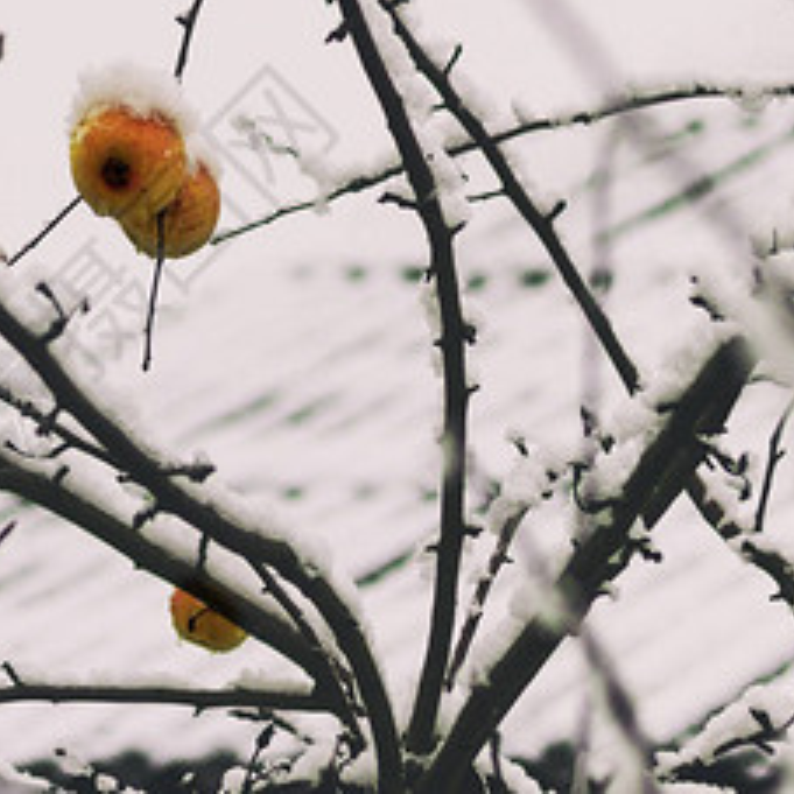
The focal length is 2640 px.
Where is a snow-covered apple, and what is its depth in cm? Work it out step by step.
Location: (127, 159)
Endpoints: (71, 141), (183, 180)
Size in pixels = √((183 - 71)² + (180 - 141)²) = 119 px
Real size ≈ 6.0 cm
Distance from the camera = focal length · real size / size in pixels = 2640 · 6.0 / 119 = 133.1 cm
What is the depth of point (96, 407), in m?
1.223
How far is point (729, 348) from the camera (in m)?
1.255
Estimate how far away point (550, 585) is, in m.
1.304
